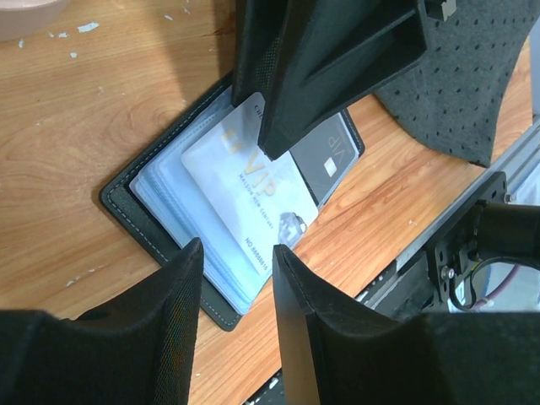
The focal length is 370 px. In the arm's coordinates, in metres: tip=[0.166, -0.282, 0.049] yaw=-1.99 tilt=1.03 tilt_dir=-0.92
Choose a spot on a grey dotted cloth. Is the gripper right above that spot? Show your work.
Grey dotted cloth: at (441, 100)
Going straight down, the gripper lands at: (197, 243)
Offset right in the image ≈ 0.253 m
Offset up in the image ≈ 0.113 m
Image right, in the arm's axes = (cos(yaw), sin(yaw)) = (cos(-1.99), sin(-1.99)) = (-0.407, -0.913)
Image up, in the arm's axes = (-sin(yaw), cos(yaw)) = (0.913, -0.407)
Move = offset right × image right + offset up × image up = 0.253 × (-0.407, -0.913) + 0.113 × (0.913, -0.407) = (0.000, -0.277) m
New position = tip + move = (0.166, -0.282) + (0.000, -0.277) = (0.166, -0.559) m
Length of the move = √(0.000² + (-0.277)²) = 0.277 m
Lined up (within 0.02 m)? 0.277 ≥ 0.02, so no
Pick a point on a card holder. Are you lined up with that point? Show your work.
Card holder: at (121, 202)
Going straight down, the gripper lands at: (197, 243)
Offset right in the image ≈ -0.035 m
Offset up in the image ≈ 0.018 m
Image right, in the arm's axes = (cos(yaw), sin(yaw)) = (cos(-1.99), sin(-1.99)) = (-0.407, -0.913)
Image up, in the arm's axes = (-sin(yaw), cos(yaw)) = (0.913, -0.407)
Move = offset right × image right + offset up × image up = -0.035 × (-0.407, -0.913) + 0.018 × (0.913, -0.407) = (0.031, 0.025) m
New position = tip + move = (0.166, -0.282) + (0.031, 0.025) = (0.197, -0.257) m
Length of the move = √(0.031² + 0.025²) = 0.040 m
Lined up (within 0.02 m)? 0.040 ≥ 0.02, so no
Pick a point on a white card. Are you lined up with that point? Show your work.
White card: at (256, 190)
Going straight down, the gripper lands at: (197, 243)
Offset right in the image ≈ 0.034 m
Offset up in the image ≈ 0.026 m
Image right, in the arm's axes = (cos(yaw), sin(yaw)) = (cos(-1.99), sin(-1.99)) = (-0.407, -0.913)
Image up, in the arm's axes = (-sin(yaw), cos(yaw)) = (0.913, -0.407)
Move = offset right × image right + offset up × image up = 0.034 × (-0.407, -0.913) + 0.026 × (0.913, -0.407) = (0.010, -0.042) m
New position = tip + move = (0.166, -0.282) + (0.010, -0.042) = (0.176, -0.324) m
Length of the move = √(0.010² + (-0.042)²) = 0.043 m
Lined up (within 0.02 m)? 0.043 ≥ 0.02, so no
